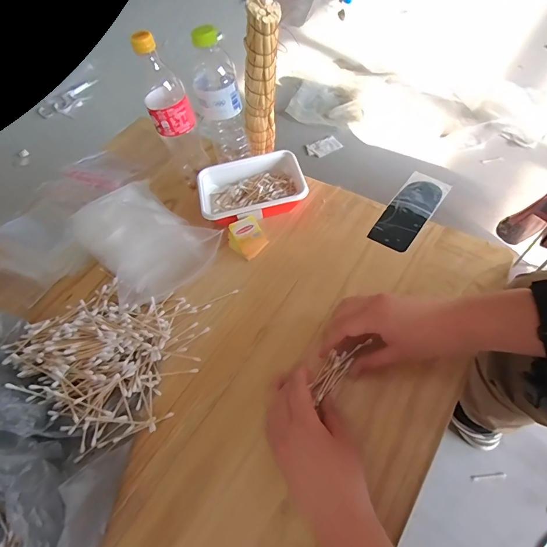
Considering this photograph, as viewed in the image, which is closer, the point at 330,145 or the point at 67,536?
the point at 67,536

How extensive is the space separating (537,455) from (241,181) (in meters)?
0.89

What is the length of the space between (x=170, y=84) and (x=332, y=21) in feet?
5.52

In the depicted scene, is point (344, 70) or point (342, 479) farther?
point (344, 70)

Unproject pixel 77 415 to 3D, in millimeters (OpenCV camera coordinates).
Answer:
(-230, 166, 410)

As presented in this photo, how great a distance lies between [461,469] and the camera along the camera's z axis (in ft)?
2.62

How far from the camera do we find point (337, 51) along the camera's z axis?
1.69 m

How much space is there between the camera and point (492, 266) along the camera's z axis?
0.47 m

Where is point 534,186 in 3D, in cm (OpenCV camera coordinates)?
(89.4, -29.8, 119.6)

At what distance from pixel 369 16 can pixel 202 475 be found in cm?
211.7

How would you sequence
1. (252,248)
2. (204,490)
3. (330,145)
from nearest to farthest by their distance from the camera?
(204,490), (252,248), (330,145)

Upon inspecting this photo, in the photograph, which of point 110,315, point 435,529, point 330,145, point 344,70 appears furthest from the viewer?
point 344,70

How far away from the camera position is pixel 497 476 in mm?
788

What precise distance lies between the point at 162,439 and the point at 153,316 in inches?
6.09

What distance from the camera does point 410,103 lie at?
4.642 feet

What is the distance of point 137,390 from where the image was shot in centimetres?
43.3

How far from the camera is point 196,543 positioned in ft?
1.17

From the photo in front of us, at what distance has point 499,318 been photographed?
1.106ft

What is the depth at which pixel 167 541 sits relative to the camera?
0.36m

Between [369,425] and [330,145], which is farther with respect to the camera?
[330,145]

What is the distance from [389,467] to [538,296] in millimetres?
227

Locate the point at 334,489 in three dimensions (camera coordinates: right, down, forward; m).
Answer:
(0.055, 0.192, 0.310)

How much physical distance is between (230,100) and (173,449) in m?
0.47
